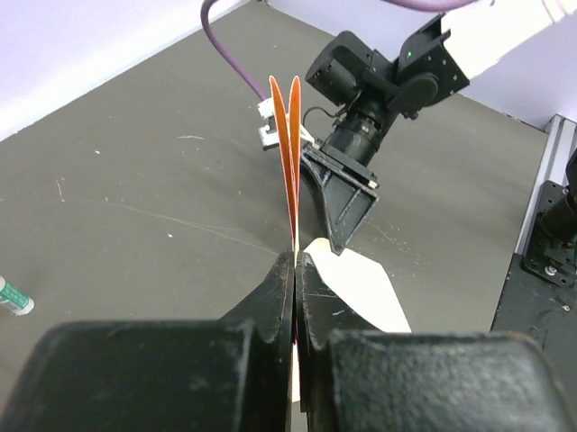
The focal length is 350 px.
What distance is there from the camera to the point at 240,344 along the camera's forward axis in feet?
0.121

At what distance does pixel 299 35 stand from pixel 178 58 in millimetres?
271

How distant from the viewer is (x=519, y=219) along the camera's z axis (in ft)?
1.786

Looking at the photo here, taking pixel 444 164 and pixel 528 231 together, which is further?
pixel 444 164

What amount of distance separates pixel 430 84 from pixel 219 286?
0.324 metres

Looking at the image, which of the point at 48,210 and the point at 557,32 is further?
the point at 557,32

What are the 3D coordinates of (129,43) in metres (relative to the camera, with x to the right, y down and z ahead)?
(-0.302, -0.320, 0.644)

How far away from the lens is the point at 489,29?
31.7 centimetres

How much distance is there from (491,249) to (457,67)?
28.1cm

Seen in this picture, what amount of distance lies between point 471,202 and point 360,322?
0.545 meters

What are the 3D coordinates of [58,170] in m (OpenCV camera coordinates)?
(-0.334, -0.066, 0.496)

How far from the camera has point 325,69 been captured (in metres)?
0.387

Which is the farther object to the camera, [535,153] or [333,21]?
[333,21]

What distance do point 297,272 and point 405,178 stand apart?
485 mm

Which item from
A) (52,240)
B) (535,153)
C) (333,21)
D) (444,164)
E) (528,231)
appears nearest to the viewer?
(52,240)

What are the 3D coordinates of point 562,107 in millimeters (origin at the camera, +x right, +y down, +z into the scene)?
(538, -218, 696)

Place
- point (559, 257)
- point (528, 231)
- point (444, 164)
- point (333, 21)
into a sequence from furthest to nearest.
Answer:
point (333, 21) > point (444, 164) > point (528, 231) > point (559, 257)

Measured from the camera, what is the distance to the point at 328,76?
0.391m

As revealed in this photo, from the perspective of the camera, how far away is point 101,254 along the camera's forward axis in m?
0.433

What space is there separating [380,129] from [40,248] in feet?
1.441

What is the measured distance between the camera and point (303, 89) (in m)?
0.661

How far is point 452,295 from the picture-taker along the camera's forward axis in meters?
0.456

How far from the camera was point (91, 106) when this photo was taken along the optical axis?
0.574 m
